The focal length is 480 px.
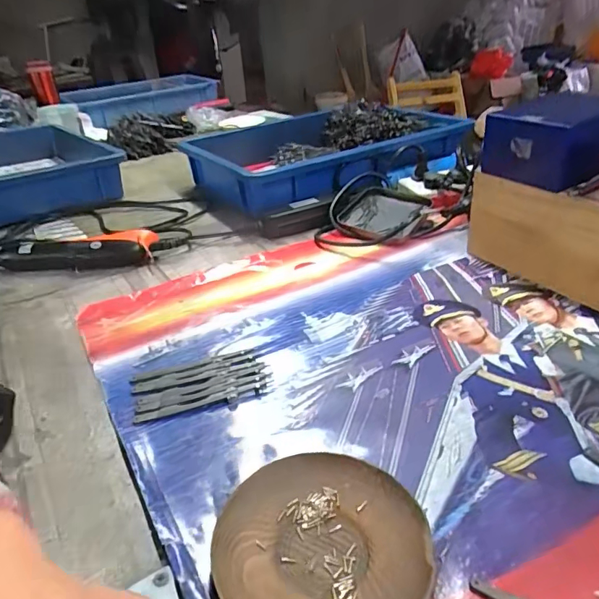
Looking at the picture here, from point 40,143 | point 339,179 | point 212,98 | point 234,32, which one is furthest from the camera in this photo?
point 234,32

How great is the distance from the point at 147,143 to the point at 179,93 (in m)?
0.459

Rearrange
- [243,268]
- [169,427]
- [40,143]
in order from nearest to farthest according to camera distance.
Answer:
[169,427] → [243,268] → [40,143]

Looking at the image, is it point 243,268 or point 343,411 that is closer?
point 343,411

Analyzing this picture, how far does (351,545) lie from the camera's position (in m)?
0.270

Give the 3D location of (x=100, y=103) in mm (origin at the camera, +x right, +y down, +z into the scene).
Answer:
(-568, -559, 1377)

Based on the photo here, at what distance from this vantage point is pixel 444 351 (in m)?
0.418

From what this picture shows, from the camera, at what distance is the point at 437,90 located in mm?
2121

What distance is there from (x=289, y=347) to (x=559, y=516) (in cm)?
23.7

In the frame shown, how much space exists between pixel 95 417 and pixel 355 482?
0.212m

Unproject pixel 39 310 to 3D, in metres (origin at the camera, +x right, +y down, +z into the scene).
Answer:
(-0.282, 0.012, 0.525)

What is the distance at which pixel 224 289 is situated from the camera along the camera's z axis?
0.546 metres

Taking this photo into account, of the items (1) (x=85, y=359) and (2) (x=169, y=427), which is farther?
(1) (x=85, y=359)

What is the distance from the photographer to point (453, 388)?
1.237 feet

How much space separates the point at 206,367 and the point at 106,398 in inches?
3.30

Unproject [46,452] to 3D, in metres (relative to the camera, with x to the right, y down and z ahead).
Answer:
(-0.183, 0.111, 0.350)

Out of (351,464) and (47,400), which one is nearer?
(351,464)

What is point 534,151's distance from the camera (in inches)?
17.64

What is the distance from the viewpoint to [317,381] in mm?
398

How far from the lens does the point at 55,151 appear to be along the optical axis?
1063 millimetres

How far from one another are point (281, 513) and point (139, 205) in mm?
631

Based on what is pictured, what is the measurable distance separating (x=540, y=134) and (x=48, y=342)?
0.503 metres

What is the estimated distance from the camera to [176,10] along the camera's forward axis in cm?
249.7
